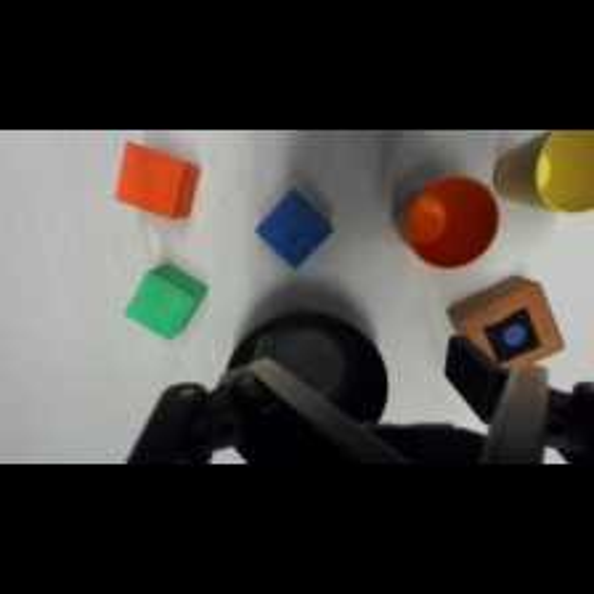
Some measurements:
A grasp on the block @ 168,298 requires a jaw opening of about 6 cm.
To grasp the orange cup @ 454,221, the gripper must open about 9 cm.
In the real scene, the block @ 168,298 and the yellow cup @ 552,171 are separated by 41 cm, point to point.
